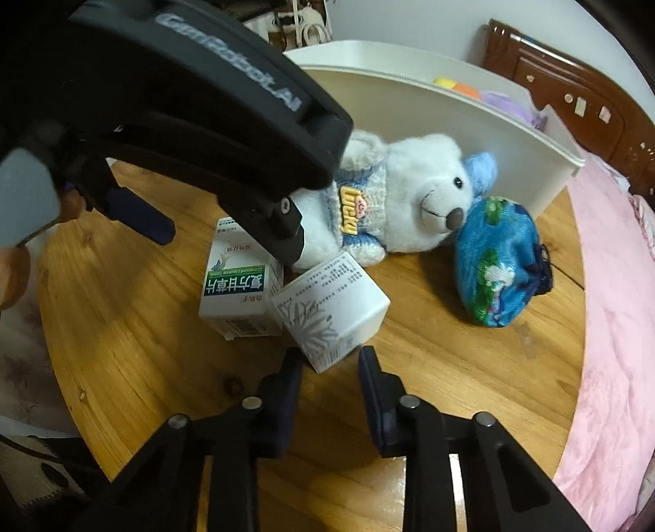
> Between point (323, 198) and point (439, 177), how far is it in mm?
Around 62 millimetres, point to point.
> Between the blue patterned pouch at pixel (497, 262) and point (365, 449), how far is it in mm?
Around 120 millimetres, point to point.
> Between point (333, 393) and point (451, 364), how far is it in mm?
Around 74 millimetres, point to point.
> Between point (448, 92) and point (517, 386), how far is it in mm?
Around 198 millimetres, point to point.
